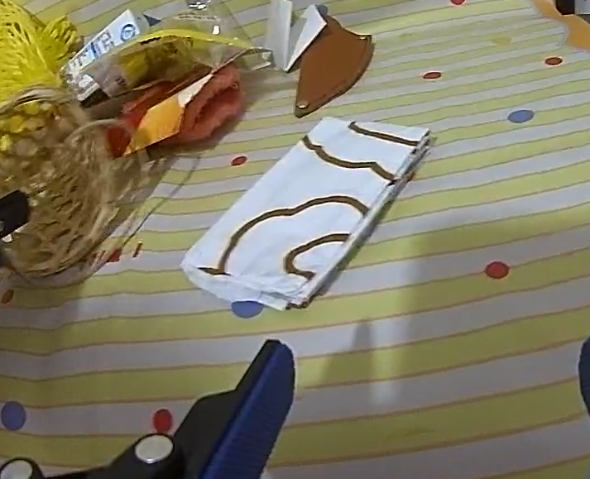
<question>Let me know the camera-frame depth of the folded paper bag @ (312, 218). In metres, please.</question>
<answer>Maybe 0.220 metres.</answer>
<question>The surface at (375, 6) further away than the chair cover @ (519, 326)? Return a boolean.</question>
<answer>True</answer>
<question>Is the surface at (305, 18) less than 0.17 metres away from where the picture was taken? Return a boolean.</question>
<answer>False</answer>
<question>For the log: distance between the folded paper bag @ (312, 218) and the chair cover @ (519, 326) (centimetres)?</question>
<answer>Roughly 9.8 centimetres.</answer>
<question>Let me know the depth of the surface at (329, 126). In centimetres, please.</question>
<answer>The camera is 27.3 centimetres from the surface at (329, 126).</answer>
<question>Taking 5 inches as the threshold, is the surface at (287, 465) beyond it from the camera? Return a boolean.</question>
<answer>True</answer>
